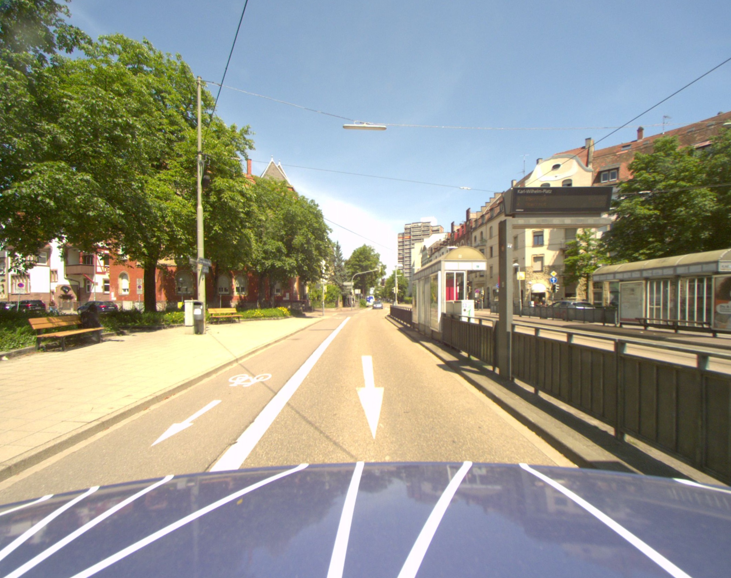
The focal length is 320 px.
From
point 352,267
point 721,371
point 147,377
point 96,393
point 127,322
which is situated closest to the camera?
point 96,393

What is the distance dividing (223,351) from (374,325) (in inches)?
460

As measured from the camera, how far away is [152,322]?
14.2 meters

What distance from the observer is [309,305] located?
4536 cm

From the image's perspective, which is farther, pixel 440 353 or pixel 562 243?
pixel 562 243

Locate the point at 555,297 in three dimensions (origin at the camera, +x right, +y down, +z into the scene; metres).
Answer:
(24.81, 1.13, 41.94)

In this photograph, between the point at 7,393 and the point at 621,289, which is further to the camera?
the point at 621,289

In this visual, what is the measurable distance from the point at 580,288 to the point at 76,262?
6855 centimetres

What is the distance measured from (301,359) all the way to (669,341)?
12000 mm

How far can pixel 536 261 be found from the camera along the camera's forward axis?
43381 millimetres

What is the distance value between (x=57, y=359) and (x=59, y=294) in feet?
167

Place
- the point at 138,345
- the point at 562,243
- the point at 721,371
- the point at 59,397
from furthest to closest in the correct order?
the point at 562,243 → the point at 138,345 → the point at 721,371 → the point at 59,397

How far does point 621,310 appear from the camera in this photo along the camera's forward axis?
14899mm

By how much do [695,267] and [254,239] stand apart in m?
21.4

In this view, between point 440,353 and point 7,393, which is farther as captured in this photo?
point 440,353

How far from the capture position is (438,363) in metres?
7.73

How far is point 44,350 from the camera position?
7.90 m

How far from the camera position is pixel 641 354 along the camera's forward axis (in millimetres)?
9228

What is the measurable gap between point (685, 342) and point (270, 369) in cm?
1293

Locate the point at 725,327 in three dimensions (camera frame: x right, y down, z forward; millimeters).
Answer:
(11864, 1296, 10623)

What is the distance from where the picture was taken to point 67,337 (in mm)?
8158

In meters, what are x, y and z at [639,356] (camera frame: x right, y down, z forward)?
(7.63, 1.89, 8.91)

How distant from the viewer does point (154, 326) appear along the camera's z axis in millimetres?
14120
